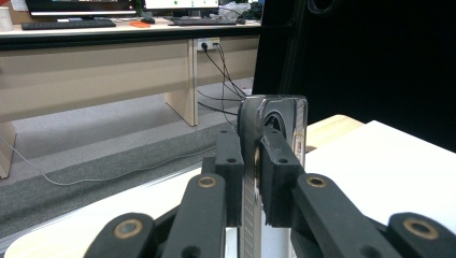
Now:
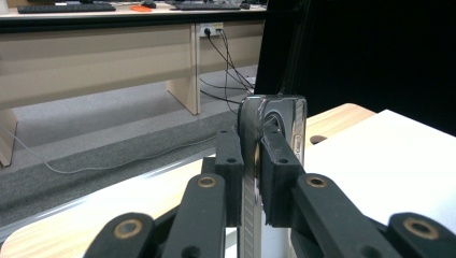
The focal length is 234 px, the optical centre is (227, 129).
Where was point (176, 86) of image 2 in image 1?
[174, 98]
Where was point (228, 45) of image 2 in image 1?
[225, 59]
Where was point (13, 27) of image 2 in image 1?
[18, 44]
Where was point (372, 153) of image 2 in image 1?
[359, 162]
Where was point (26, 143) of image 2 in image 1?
[24, 155]
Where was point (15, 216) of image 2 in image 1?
[11, 229]
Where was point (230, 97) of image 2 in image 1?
[227, 108]
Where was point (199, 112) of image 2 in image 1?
[197, 123]
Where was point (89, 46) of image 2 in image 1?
[90, 60]
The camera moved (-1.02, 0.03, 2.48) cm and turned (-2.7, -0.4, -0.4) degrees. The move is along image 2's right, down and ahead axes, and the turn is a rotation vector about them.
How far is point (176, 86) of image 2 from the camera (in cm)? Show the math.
Same point in image 1: (174, 98)
Lens distortion: small
With the camera's turn undone = (174, 98) rotated by (2.7, 0.4, 0.4) degrees = (176, 86)
Shift in x = 176 - 176 = 0 px, too small to triangulate
Depth by eye ~ 197.4 cm
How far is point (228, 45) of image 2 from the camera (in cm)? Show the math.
Same point in image 1: (225, 59)
Lens distortion: small
With the camera's turn undone = (225, 59) rotated by (2.7, 0.4, 0.4) degrees = (227, 47)
Shift in y = 47 - 45 = 2 px, too small to triangulate
Depth by eye ~ 167.3 cm
